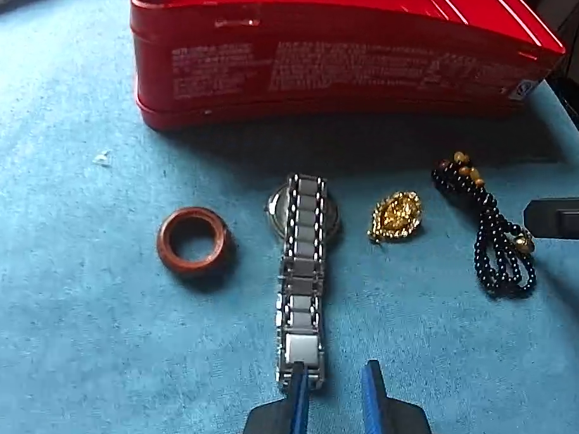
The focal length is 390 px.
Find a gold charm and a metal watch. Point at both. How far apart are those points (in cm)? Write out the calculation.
Gold charm: pixel (399, 214), depth ≈ 17.4 cm
Metal watch: pixel (301, 209), depth ≈ 15.6 cm
Difference across the image ≈ 4.3 cm
Depth difference = 17.4 - 15.6 = 1.8 cm
Total distance = √(difference across the image² + depth difference²) = √(4.3² + 1.8²) = 4.7 cm
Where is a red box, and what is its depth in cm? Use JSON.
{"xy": [269, 3], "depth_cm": 11.9}
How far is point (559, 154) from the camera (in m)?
0.24
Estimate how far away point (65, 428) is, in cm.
10.8
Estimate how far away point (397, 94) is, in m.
0.19
